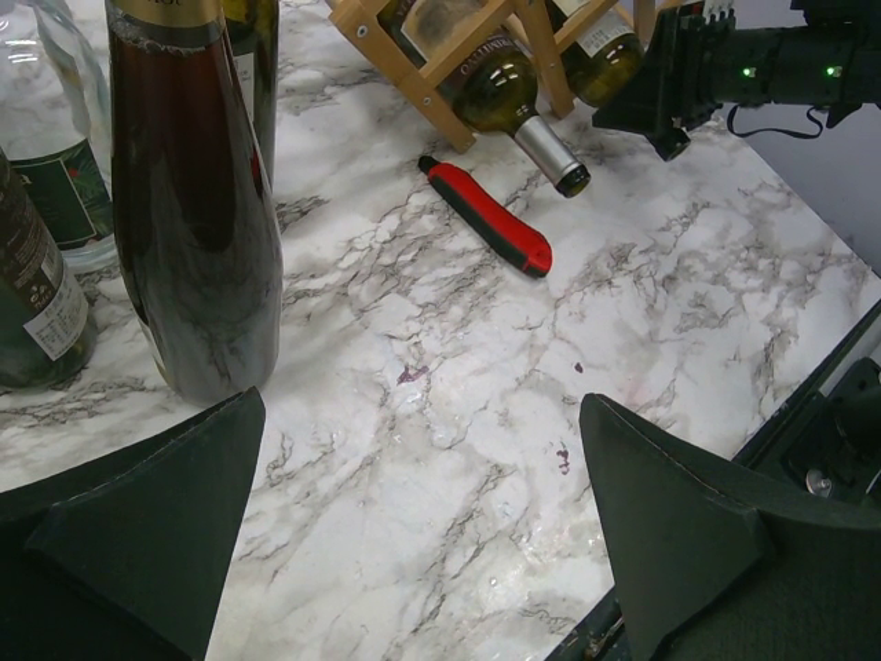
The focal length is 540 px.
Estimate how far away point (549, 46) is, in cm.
46.6
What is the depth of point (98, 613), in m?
0.079
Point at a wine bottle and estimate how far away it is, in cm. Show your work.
Pixel: (194, 214)
Endpoints: (114, 209), (267, 184)
Apparent size = sqrt((267 - 114)**2 + (209 - 184)**2) = 155 px
Actual size ~ 5.9 cm
Distance from the camera = focal length * actual size / apparent size = 540 * 5.9 / 155 = 20.6 cm
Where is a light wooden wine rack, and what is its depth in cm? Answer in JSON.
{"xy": [399, 68], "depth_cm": 37.5}
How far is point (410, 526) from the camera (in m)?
0.361
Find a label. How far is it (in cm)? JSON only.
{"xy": [62, 182], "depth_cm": 29.8}
